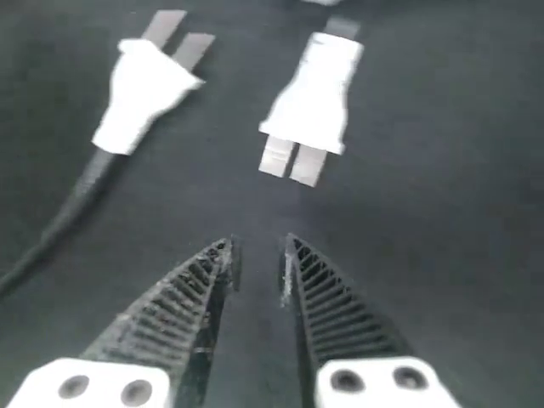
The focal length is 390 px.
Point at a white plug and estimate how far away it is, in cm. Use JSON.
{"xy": [150, 82], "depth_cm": 14.0}
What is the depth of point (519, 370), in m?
0.171
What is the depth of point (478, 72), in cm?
13.7
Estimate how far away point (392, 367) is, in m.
0.077
